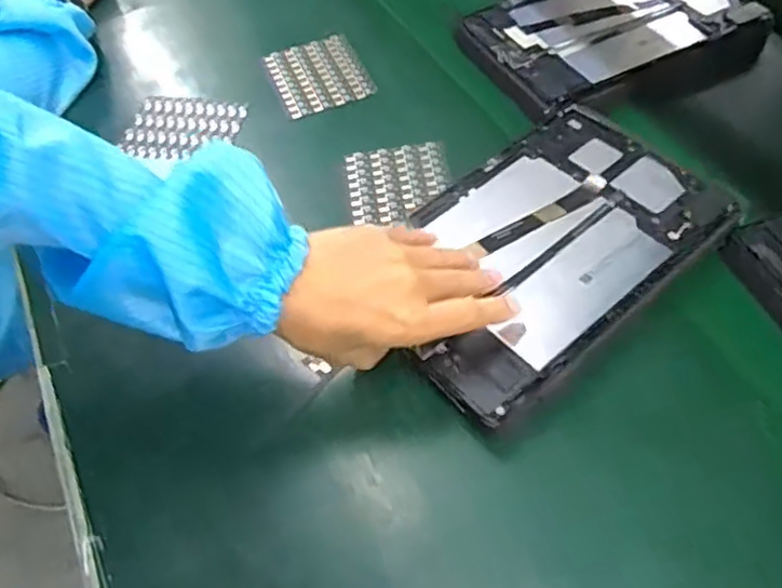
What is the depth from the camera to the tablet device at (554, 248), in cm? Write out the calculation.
Edges: (425, 375), (672, 162)
Actual size parallel to the image plane ≈ 22.0 cm
Apparent size = √((672 - 425)² + (375 - 162)²) = 326 px
Focal length ≈ 680 px
Depth = focal length · actual size / apparent size = 680 · 22.0 / 326 = 45.9 cm
